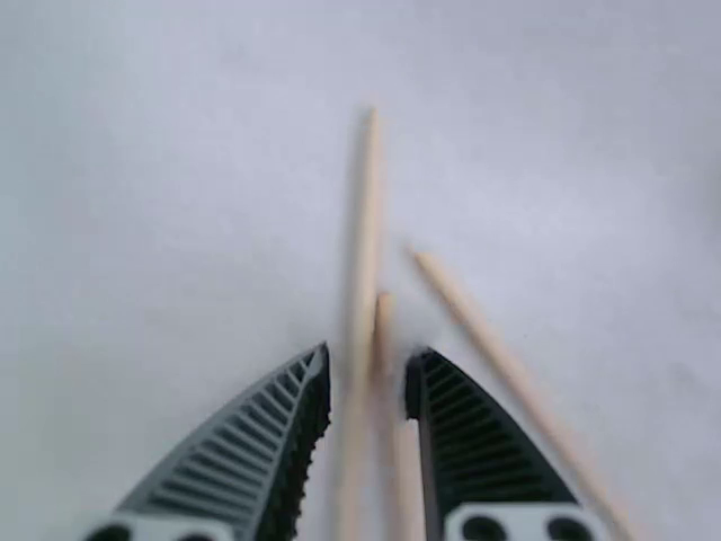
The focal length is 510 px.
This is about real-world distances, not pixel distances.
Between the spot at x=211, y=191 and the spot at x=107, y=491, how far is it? roughly 8.3 centimeters
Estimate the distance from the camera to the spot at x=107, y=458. Roughly 13.2 centimeters.
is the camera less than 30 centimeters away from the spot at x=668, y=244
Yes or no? Yes.
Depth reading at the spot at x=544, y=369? I'd say 12.4 centimeters.
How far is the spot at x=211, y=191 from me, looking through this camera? Its depth is about 12.2 centimeters.
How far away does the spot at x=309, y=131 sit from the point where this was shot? 11.9 centimeters from the camera.
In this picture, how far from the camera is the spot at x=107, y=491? Close to 13.3 centimeters.
